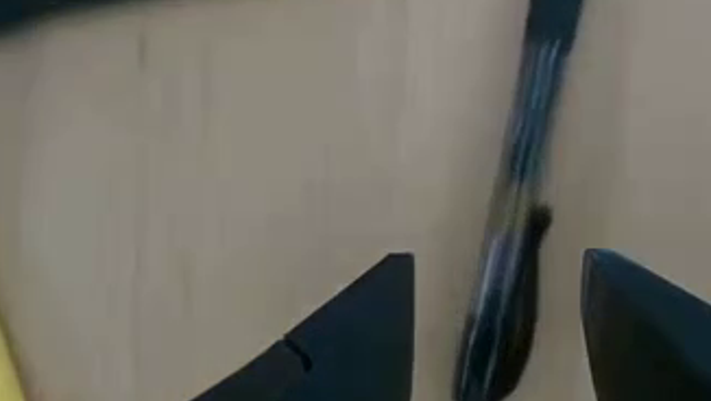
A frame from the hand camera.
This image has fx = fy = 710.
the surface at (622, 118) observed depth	0.150m
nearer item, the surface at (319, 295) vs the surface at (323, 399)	the surface at (323, 399)
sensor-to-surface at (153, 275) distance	0.176m
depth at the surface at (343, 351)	0.073m
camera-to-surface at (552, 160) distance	0.153m
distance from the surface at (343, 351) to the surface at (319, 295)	0.093m
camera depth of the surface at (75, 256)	0.181m
